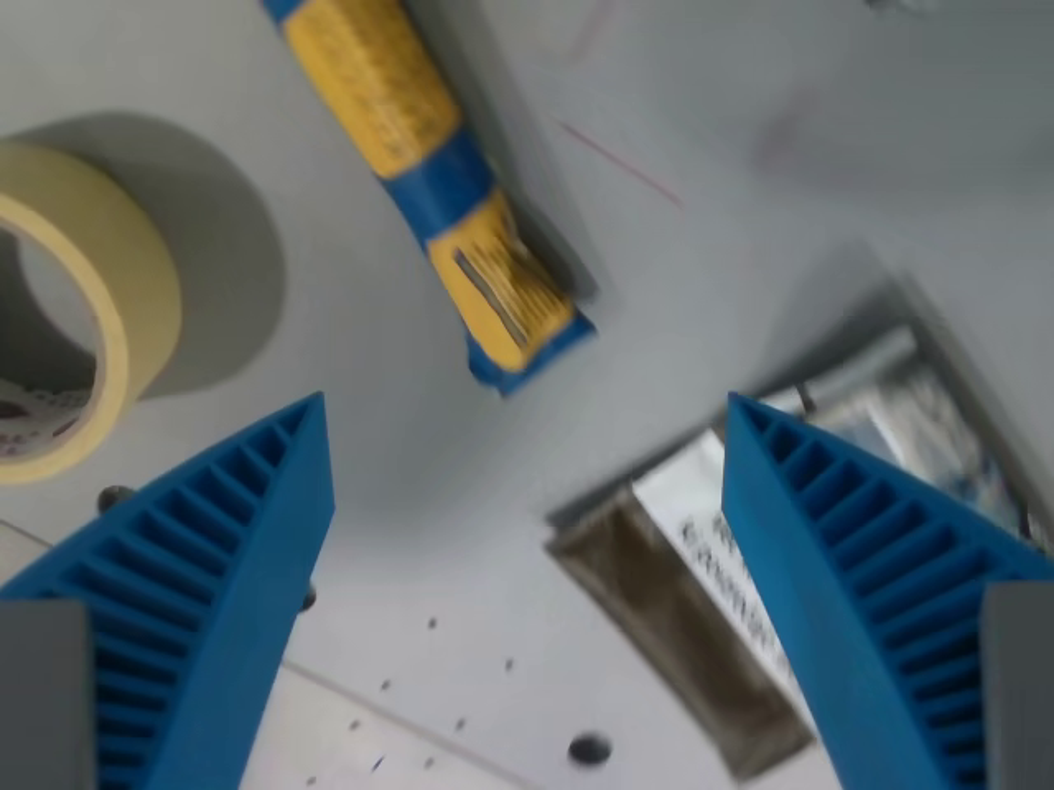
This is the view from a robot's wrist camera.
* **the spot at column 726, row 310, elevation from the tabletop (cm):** 0
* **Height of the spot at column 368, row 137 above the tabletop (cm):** 3
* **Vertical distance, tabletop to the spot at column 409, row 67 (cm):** 3
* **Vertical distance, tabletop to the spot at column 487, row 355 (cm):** 3
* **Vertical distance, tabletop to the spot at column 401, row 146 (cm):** 3
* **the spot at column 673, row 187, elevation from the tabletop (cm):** 0
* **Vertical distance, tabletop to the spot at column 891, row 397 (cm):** 3
